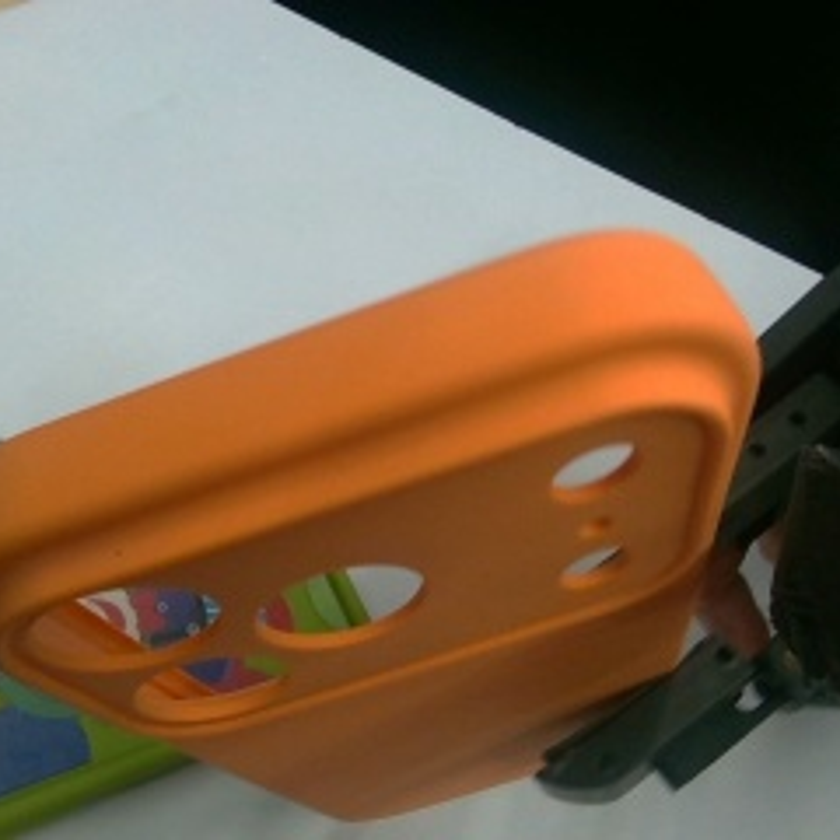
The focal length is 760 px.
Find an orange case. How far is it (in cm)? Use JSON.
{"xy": [376, 442], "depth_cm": 5.9}
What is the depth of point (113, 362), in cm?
26.2
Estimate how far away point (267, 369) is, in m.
0.06
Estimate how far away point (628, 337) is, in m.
0.06
